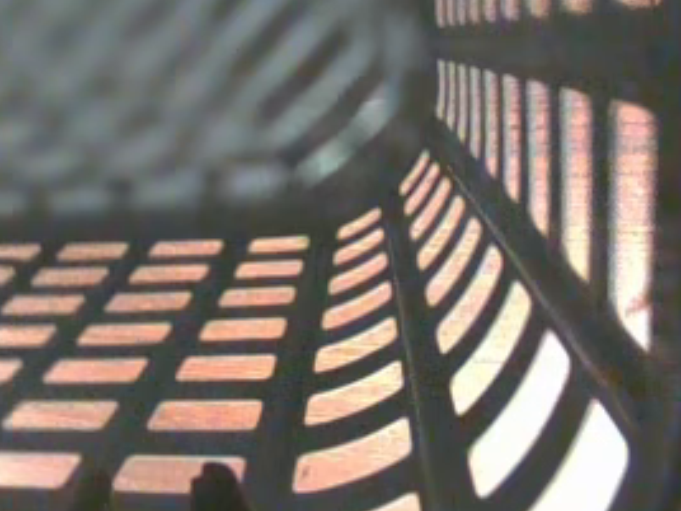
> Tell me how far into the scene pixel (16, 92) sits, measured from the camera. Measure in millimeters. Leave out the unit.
314
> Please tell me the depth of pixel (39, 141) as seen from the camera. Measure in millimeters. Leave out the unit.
321
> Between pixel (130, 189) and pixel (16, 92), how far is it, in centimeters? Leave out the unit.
6.1
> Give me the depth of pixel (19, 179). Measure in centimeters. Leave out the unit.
32.6
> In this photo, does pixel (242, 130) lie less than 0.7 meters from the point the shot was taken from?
Yes
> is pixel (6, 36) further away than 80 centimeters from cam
No
